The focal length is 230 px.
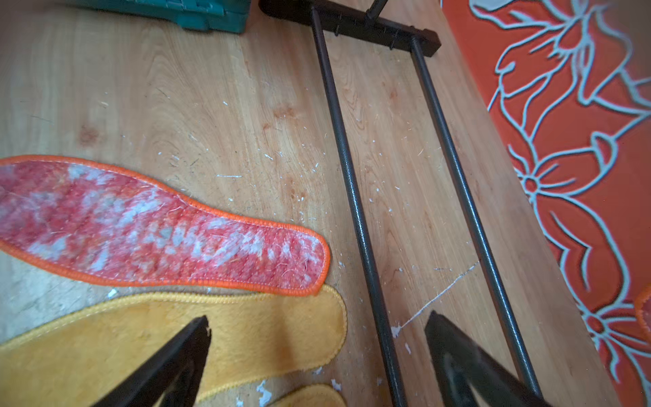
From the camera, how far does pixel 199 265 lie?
7.14 inches

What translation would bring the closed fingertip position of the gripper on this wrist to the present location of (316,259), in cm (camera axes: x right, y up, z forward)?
(-0.3, -0.2, 11.5)

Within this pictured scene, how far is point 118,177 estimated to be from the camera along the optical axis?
0.18 meters

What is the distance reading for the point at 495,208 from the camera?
36.5 centimetres

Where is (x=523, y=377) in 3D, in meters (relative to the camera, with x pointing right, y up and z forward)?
(0.250, -0.203, 0.278)

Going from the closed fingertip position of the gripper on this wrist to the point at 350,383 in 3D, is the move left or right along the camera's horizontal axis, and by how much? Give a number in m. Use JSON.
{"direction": "right", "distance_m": 0.027}

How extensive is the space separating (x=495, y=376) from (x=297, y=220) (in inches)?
7.12

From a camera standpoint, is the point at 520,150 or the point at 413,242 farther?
the point at 520,150

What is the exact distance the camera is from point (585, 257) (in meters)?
0.38

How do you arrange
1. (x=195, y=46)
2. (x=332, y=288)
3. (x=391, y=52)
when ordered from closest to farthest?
1. (x=332, y=288)
2. (x=195, y=46)
3. (x=391, y=52)

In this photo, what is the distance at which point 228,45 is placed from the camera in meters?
0.26

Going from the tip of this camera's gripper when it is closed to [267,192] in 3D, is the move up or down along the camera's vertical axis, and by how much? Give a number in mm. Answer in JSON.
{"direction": "up", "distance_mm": 56}

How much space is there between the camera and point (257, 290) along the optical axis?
19.3cm

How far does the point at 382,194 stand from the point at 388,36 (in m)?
0.26

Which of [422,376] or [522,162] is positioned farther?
[522,162]

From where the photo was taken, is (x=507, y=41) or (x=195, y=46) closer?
(x=195, y=46)

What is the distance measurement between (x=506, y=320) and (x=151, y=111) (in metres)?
0.46

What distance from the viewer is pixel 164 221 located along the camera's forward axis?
0.18m

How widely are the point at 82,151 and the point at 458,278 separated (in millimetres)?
398

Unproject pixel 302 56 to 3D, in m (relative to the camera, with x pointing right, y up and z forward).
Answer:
(-0.021, 0.172, 0.296)

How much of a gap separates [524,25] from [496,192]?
29.8 centimetres

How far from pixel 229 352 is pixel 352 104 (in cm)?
28.6

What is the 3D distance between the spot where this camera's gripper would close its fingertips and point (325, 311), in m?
0.12

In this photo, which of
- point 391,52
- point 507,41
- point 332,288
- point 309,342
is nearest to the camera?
point 309,342

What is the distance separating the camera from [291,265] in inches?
8.03

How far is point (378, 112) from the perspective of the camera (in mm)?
323

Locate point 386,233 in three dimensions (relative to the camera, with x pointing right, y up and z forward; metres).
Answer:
(0.080, -0.038, 0.266)
